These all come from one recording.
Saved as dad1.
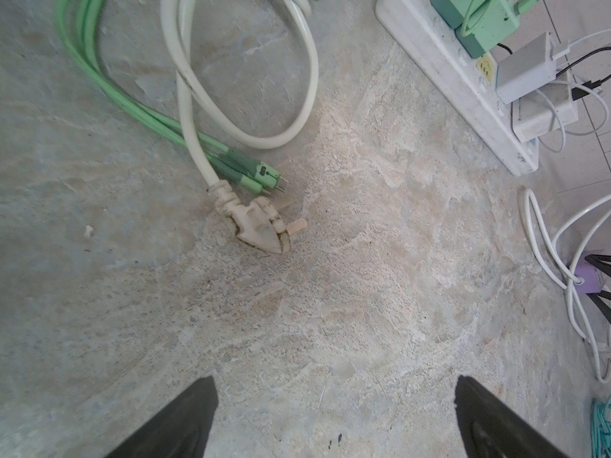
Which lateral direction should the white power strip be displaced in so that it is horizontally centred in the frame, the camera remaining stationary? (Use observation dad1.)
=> Left
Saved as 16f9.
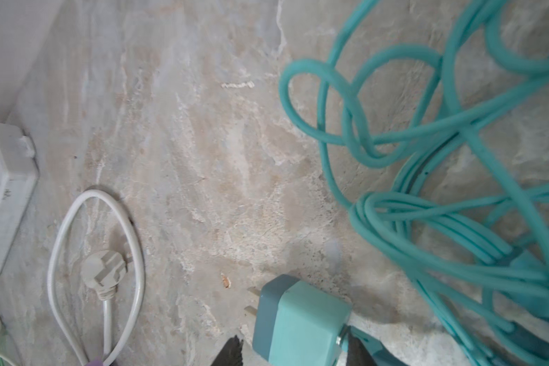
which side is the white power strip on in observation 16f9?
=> Left
